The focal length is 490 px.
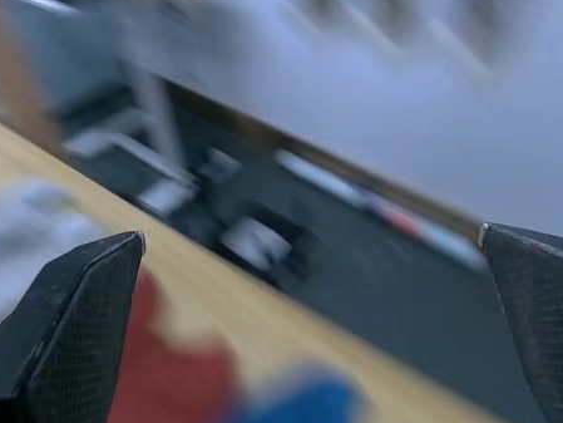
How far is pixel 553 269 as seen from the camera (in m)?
0.082

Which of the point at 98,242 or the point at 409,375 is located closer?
the point at 98,242

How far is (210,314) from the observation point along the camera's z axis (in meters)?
0.338

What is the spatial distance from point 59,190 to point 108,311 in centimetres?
39.2

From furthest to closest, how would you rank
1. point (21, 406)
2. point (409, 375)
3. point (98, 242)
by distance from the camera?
point (409, 375), point (98, 242), point (21, 406)

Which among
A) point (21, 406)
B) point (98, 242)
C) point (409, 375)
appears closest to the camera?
point (21, 406)

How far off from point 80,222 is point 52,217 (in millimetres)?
26

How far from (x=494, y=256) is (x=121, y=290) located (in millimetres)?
75

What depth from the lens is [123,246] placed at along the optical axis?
0.305 ft

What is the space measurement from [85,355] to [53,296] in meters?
0.011

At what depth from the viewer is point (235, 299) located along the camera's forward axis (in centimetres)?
34.7

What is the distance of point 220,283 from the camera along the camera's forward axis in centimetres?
35.8

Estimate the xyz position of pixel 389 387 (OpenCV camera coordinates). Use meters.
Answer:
(0.062, 0.101, 0.287)

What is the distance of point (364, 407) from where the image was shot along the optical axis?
0.914ft

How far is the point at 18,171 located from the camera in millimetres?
486

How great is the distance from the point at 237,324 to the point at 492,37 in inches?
31.17

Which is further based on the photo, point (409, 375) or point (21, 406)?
point (409, 375)

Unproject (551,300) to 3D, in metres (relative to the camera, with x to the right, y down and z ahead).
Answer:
(0.045, 0.015, 0.082)

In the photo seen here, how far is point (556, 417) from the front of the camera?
0.080 meters

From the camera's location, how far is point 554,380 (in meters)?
0.081

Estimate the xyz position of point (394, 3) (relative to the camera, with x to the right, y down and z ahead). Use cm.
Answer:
(22.9, -42.3, 97.9)
